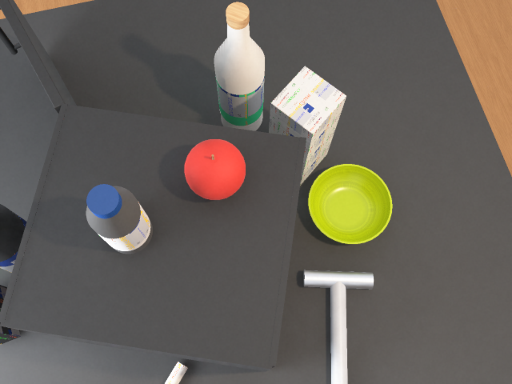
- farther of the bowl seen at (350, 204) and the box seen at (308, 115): The bowl
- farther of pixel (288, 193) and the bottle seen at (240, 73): The bottle seen at (240, 73)
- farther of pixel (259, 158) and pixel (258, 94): Pixel (258, 94)
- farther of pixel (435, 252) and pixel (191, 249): Pixel (435, 252)
